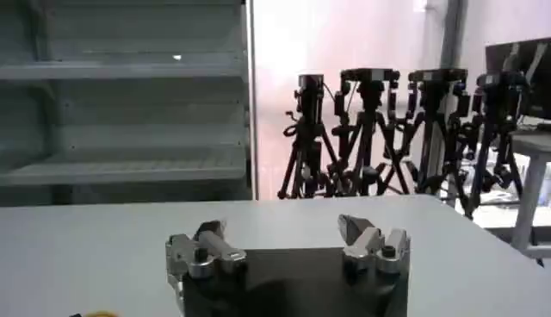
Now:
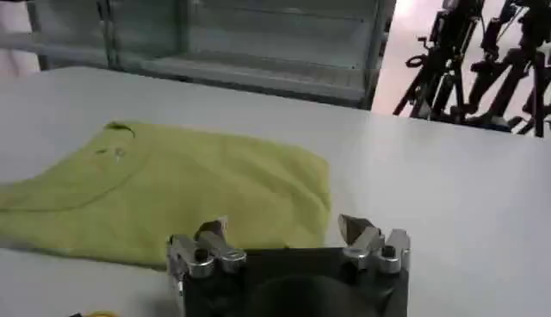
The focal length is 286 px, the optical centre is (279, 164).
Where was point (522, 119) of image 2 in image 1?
[385, 164]
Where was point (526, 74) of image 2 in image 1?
[375, 130]
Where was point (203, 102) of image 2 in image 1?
[38, 232]
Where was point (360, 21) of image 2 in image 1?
[236, 103]
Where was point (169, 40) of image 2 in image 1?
[35, 144]
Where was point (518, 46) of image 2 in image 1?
[363, 110]
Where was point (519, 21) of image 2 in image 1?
[357, 91]
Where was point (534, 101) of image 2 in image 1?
[388, 149]
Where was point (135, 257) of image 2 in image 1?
out of view
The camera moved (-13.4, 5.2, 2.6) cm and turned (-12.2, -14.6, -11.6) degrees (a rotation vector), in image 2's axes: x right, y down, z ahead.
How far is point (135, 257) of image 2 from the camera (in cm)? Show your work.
In image 1: out of view, so can't triangulate
Depth by eye ≈ 20.0 cm
